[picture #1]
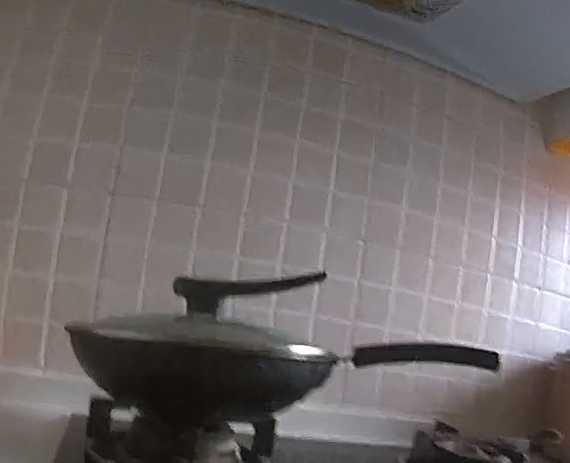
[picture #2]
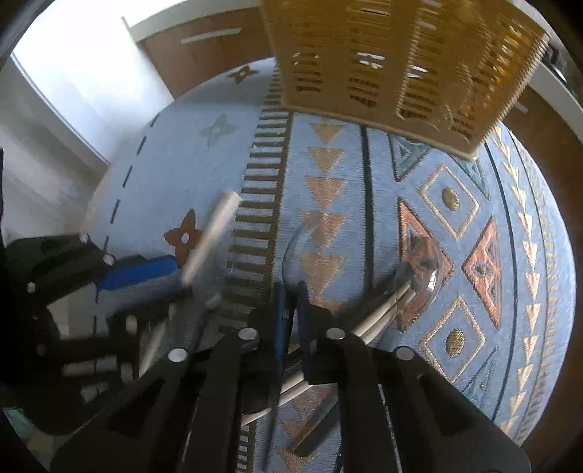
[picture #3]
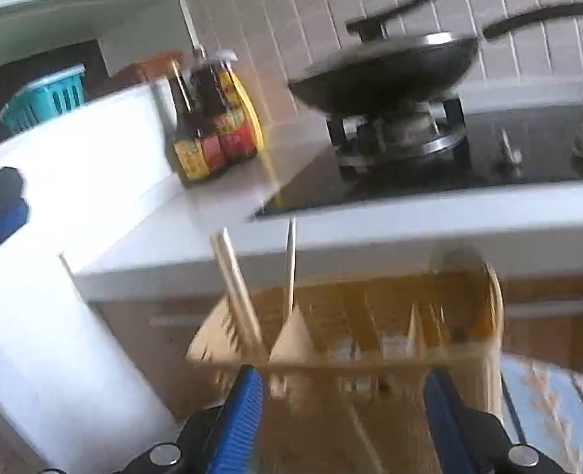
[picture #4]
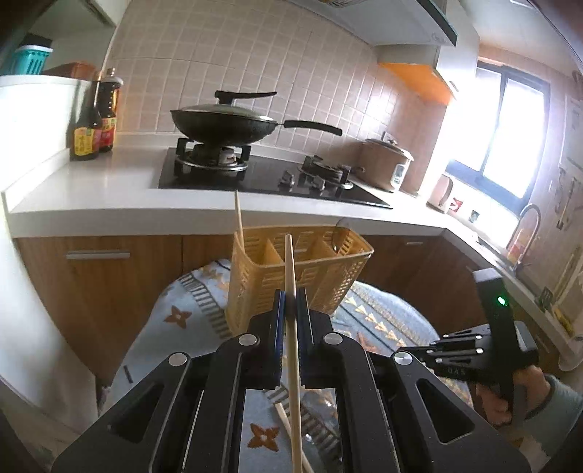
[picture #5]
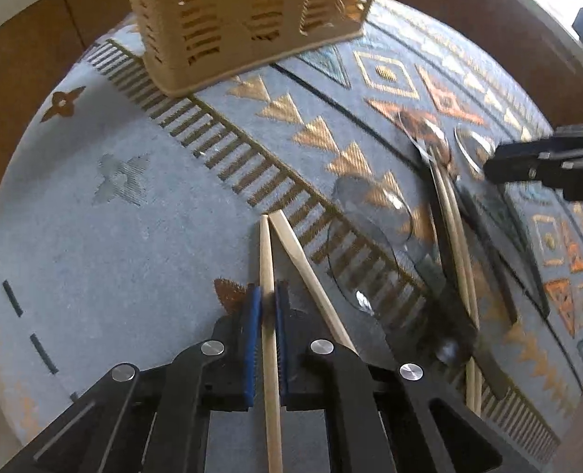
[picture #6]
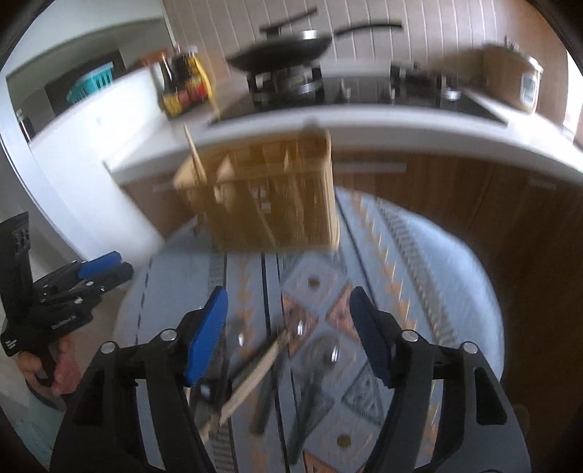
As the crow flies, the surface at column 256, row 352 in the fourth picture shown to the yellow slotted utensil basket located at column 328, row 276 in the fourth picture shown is 21.3 cm.
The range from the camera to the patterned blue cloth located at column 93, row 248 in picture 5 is 12.4 cm.
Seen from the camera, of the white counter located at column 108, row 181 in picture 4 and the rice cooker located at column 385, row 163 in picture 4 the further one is the rice cooker.
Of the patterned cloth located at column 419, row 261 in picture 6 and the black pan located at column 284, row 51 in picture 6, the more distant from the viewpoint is the black pan.
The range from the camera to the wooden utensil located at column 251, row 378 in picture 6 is 22.1 cm.
